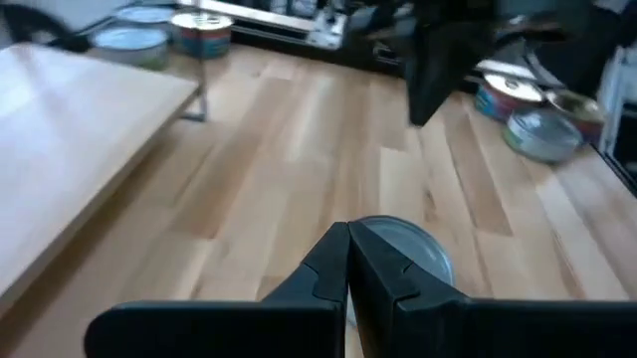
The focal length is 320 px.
[request] What depth does the camera see the spot at pixel column 614, row 26 at in centimeters?
[reply] 45 cm
[request] Compare the spot at pixel column 116, row 54 with the spot at pixel column 280, row 48: which one is closer to the camera?
[reply] The spot at pixel column 116, row 54
[request] How far from the camera would you say the spot at pixel column 330, row 156 is in centimeters?
[reply] 35 cm
[request] In terms of depth, which comes first from the camera: the spot at pixel column 16, row 58 or the spot at pixel column 481, row 99?
[reply] The spot at pixel column 16, row 58
[request] Give me the range from the camera to the spot at pixel column 49, row 260. (Unit: centimeters)
[reply] 18 cm
[request] Next, the distance between the spot at pixel column 280, row 48 and the spot at pixel column 614, row 26. (Unit: centimeters)
[reply] 48 cm
[request] I'd like to know the distance between the spot at pixel column 481, row 99 and the spot at pixel column 116, row 54. (Unit: centimeters)
[reply] 50 cm
